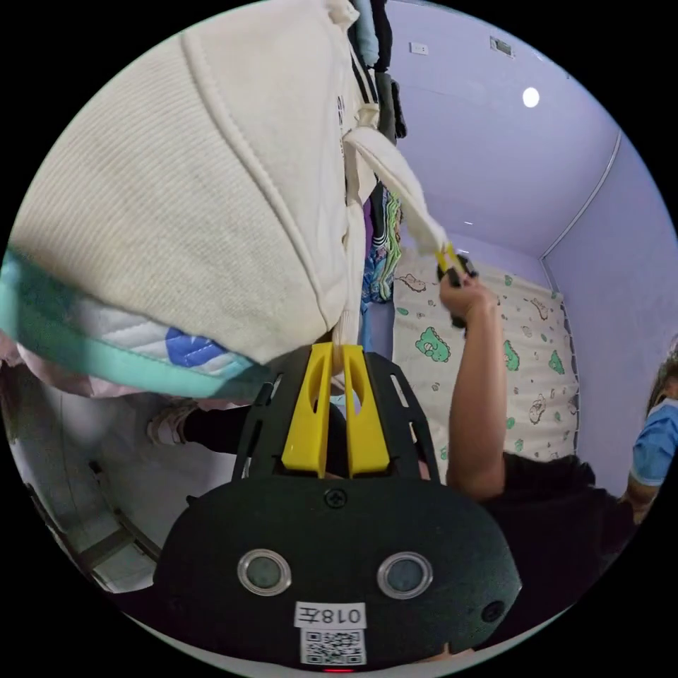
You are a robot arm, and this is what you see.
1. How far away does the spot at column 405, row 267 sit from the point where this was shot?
62.0 inches
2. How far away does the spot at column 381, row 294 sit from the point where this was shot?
57.4 inches
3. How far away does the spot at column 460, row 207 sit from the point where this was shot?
59.4 inches
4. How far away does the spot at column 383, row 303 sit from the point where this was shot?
61.3 inches
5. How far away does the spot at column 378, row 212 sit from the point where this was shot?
28.4 inches
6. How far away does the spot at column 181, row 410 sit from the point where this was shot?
19.1 inches
